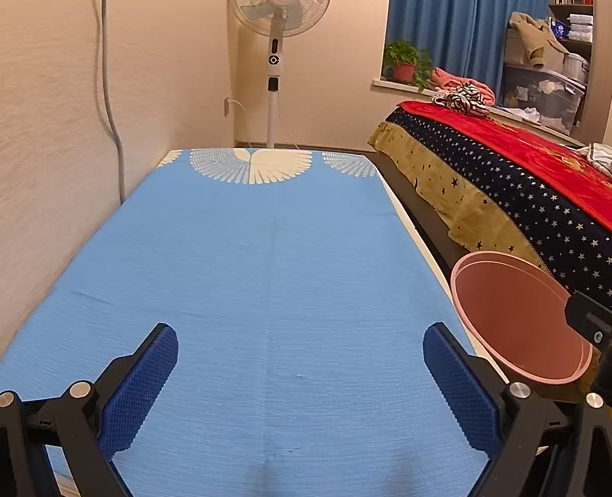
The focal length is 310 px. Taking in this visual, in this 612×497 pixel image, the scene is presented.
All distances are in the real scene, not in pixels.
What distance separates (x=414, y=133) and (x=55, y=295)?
1.048m

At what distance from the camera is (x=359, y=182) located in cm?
56.3

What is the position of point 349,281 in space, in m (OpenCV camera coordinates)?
(0.048, 0.036, 0.343)

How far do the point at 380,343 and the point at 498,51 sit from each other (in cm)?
276.6

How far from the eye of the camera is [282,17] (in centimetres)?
106.6

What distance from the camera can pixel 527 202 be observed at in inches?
17.87

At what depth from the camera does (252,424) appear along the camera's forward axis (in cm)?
19.6

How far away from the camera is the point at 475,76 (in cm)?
197.0

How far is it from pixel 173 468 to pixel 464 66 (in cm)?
273.3

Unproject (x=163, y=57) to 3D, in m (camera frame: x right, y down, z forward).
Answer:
(-0.304, -0.407, 0.516)

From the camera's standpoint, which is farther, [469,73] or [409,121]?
[469,73]

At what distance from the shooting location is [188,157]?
62.6 cm

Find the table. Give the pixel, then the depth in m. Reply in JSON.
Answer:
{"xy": [262, 273], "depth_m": 0.343}

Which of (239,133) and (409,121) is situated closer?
(409,121)

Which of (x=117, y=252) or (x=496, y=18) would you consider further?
(x=496, y=18)

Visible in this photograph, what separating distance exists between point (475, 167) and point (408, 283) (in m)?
0.452

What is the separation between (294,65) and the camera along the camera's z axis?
1409mm

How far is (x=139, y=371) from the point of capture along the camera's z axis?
7.7 centimetres
